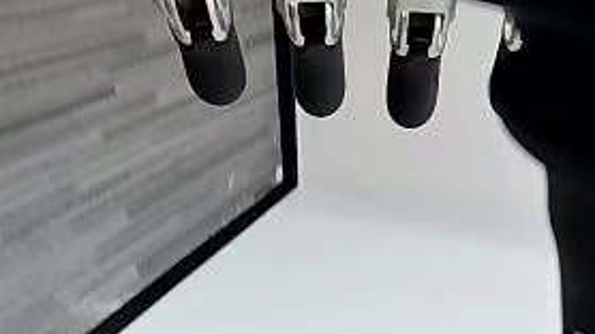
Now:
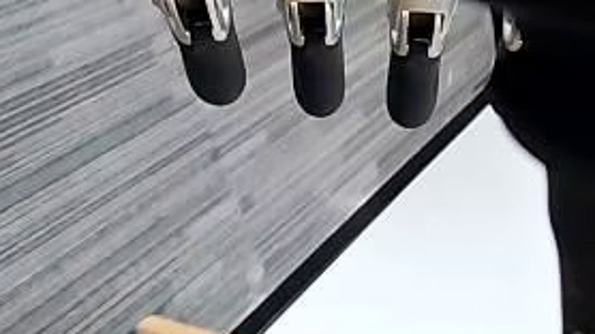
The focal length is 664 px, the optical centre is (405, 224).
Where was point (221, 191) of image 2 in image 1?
out of view
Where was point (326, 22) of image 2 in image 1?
on the gripper
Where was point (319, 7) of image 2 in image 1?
on the gripper
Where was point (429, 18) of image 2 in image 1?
on the gripper
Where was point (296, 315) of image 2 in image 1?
out of view
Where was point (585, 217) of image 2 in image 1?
on the gripper
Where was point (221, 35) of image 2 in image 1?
on the gripper
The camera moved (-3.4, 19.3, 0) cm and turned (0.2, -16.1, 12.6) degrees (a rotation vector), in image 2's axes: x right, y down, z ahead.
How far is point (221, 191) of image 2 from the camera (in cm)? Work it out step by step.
Same point in image 1: out of view, so can't triangulate
Depth by eye: about 74.9 cm
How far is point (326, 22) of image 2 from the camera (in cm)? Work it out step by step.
Same point in image 1: it moves with the camera, so can't triangulate
Depth by eye: about 16.1 cm
